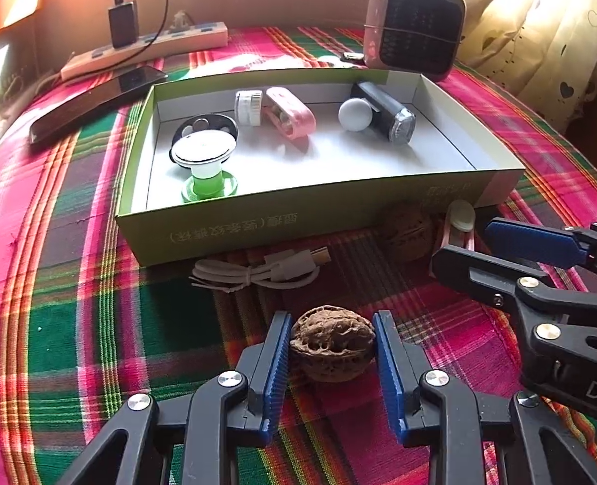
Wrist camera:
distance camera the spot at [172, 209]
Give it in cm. roughly 11.7 cm
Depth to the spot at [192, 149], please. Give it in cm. roughly 14.8 cm
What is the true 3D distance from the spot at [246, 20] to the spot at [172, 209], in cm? roughly 53.4 cm
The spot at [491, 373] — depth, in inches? roughly 4.6 in
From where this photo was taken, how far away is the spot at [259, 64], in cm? roughly 31.4 cm
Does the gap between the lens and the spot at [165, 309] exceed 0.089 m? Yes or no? yes
